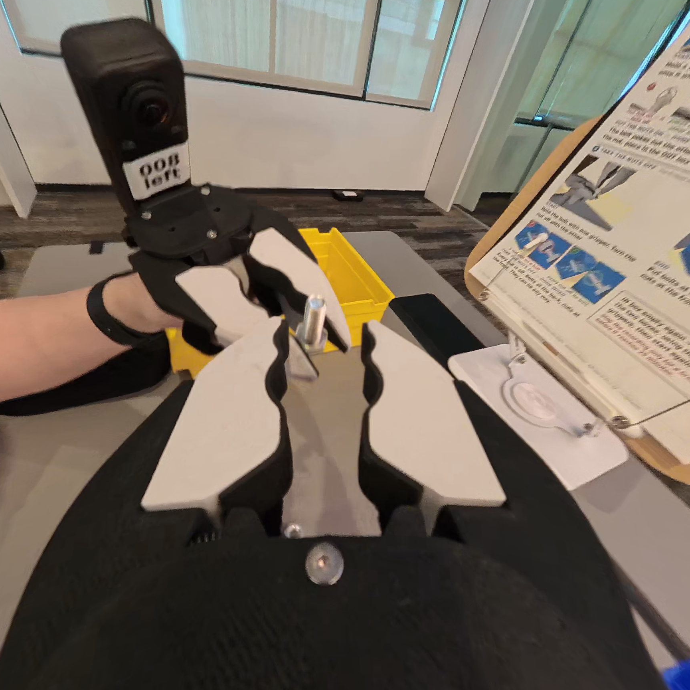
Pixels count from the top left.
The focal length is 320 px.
Relative to the camera, the surface at (323, 25) sits at a depth of 7.4 feet.
Comparing how far the surface at (625, 402) and the surface at (90, 185) are from the camera, the nearer is the surface at (625, 402).
Seen from the camera, the surface at (472, 50) lies further off than the surface at (475, 273) by about 7.5 feet.
